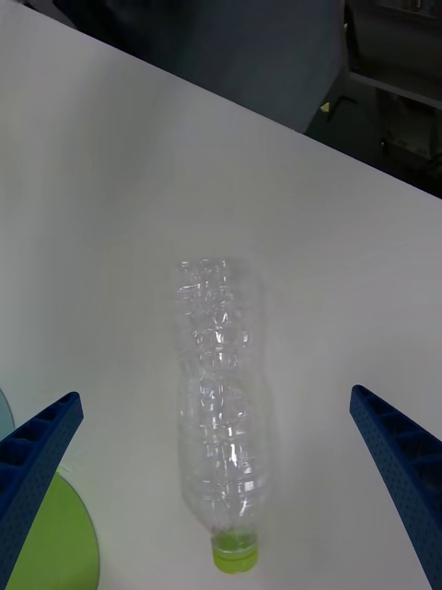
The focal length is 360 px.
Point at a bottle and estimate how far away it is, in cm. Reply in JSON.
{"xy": [222, 406], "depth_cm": 28.3}
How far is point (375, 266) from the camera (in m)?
0.222
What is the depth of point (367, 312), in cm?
22.5
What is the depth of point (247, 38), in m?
0.985
